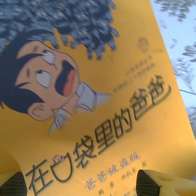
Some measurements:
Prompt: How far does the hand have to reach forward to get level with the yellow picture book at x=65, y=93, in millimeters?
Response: 25 millimeters.

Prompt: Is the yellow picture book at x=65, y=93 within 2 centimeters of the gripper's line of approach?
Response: No.

